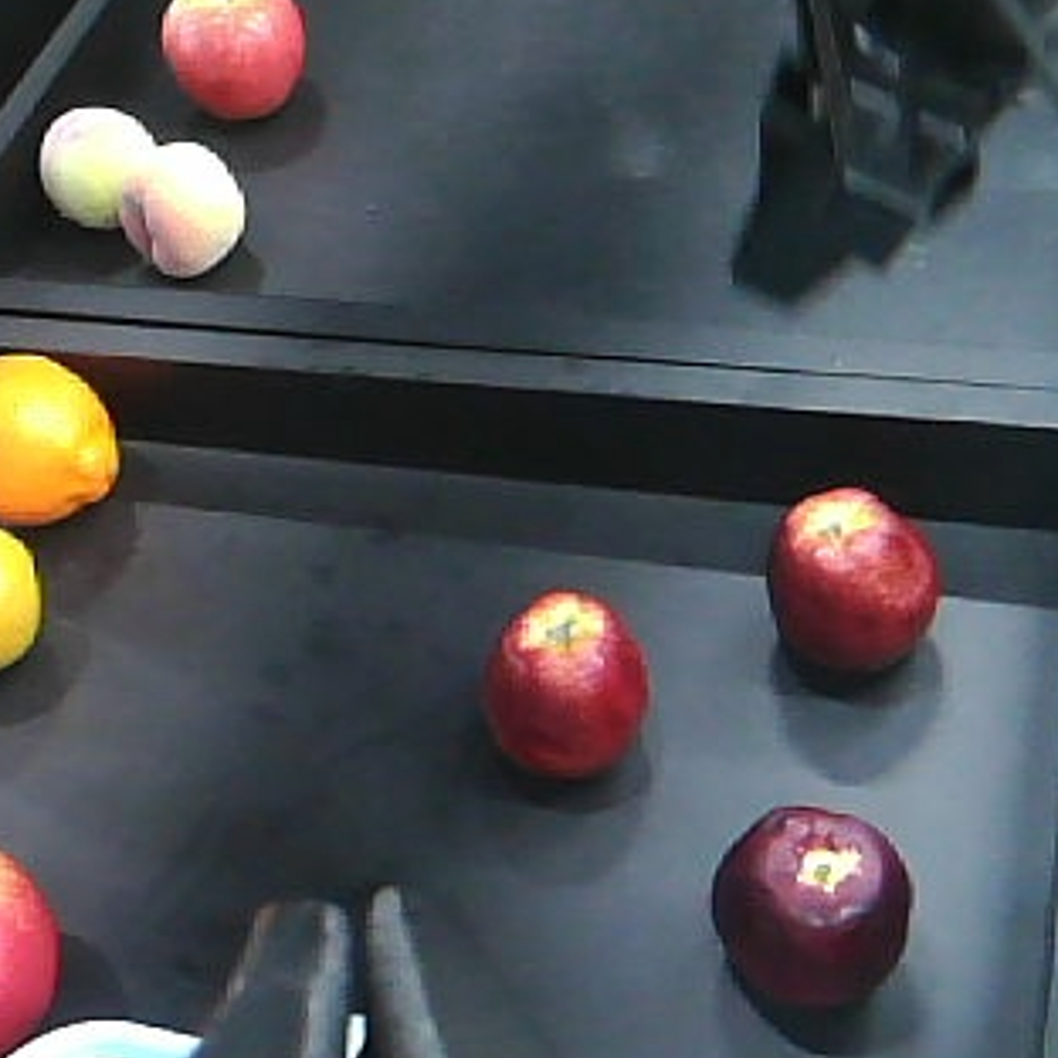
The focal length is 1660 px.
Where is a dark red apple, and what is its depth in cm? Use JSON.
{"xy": [812, 893], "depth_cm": 62.7}
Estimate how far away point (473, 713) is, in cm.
80.9
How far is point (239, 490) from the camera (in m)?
0.94
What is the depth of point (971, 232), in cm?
94.1
